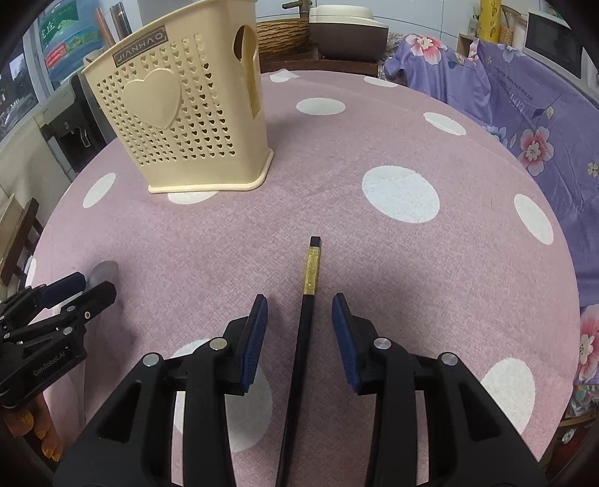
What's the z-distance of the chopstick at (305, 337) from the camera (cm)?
approximately 11.9 centimetres
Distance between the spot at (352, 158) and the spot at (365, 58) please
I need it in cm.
approximately 55.2 centimetres
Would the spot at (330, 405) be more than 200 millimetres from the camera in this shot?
no
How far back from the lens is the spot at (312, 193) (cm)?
approximately 18.2 centimetres
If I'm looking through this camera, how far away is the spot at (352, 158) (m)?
approximately 0.207 metres
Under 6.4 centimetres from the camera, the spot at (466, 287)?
no
